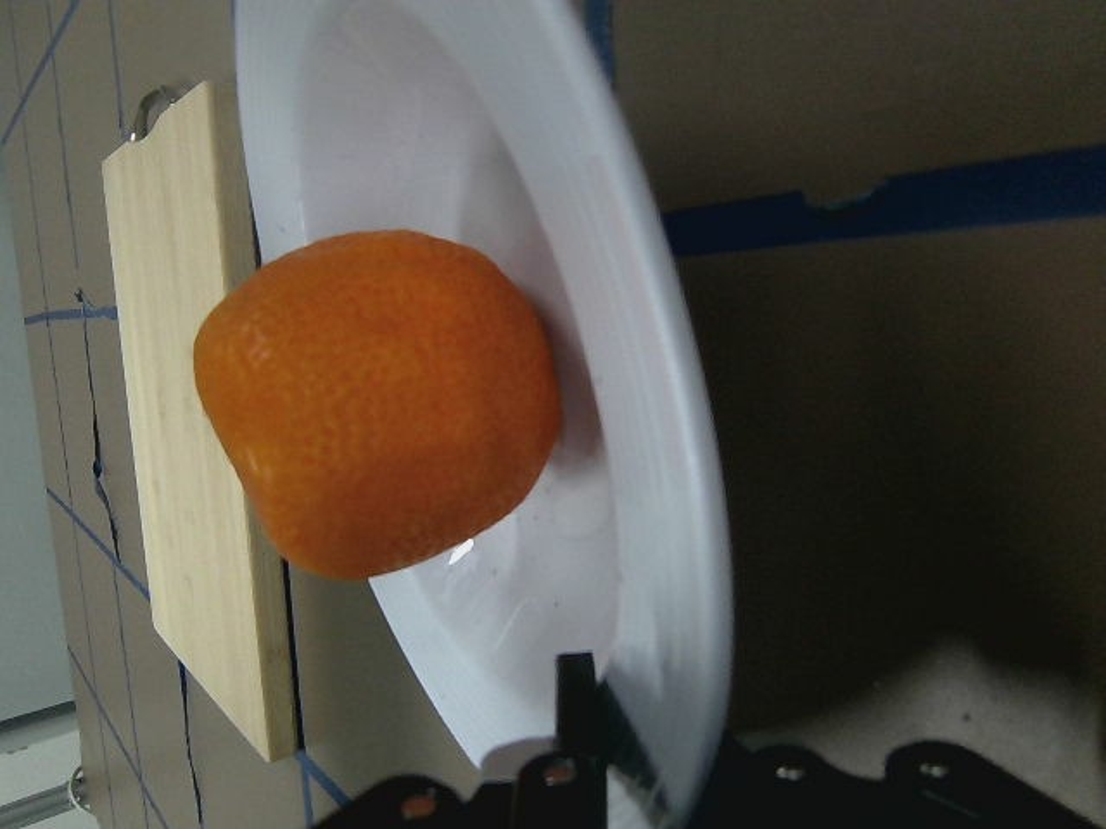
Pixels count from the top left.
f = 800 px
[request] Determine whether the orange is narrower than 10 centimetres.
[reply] yes
